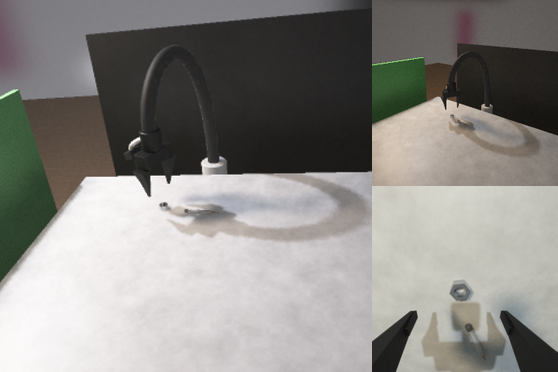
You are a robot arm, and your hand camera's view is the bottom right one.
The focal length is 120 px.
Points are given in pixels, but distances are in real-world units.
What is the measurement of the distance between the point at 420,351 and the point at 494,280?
0.201m

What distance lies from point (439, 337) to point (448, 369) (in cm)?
10.0

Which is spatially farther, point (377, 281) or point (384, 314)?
point (384, 314)

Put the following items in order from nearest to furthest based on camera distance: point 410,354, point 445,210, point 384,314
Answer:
point 445,210, point 384,314, point 410,354

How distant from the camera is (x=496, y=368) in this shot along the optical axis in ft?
0.872

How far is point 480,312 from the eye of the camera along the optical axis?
0.198 meters

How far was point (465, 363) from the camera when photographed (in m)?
0.254

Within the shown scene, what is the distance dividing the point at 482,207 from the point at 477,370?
1.045 feet

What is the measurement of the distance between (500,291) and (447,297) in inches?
3.23

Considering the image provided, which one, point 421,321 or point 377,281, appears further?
point 421,321

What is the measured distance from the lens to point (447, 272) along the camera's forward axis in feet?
0.543

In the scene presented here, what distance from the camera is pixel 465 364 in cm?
25.6

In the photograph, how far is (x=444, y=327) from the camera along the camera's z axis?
208mm

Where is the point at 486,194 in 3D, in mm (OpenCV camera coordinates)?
(24, -93, 130)

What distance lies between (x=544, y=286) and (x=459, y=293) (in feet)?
0.425

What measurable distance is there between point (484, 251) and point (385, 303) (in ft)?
0.555

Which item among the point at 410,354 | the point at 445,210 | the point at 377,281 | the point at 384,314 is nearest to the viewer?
the point at 445,210

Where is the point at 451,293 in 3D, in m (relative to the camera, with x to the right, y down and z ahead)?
(-0.018, 0.021, 0.165)

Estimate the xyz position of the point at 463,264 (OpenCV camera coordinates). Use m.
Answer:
(-0.001, -0.020, 0.162)

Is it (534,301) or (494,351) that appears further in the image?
(494,351)

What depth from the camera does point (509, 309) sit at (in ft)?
0.648

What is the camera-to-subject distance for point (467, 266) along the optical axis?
0.163 meters

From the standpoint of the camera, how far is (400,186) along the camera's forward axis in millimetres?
123
